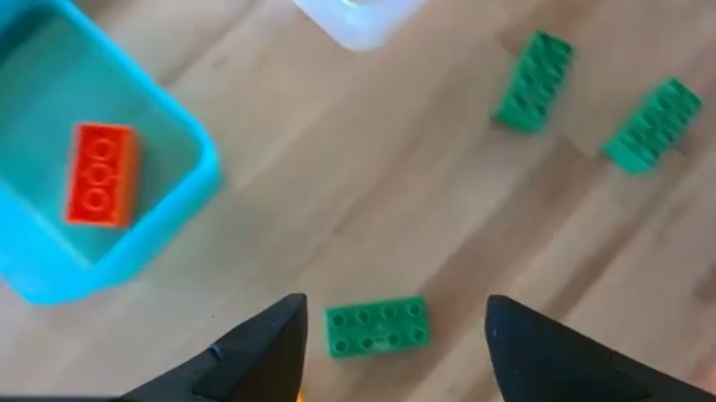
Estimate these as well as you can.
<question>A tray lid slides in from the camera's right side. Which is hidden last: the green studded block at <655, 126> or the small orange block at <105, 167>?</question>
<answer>The small orange block</answer>
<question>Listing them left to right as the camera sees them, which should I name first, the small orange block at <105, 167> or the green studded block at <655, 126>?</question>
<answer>The small orange block</answer>
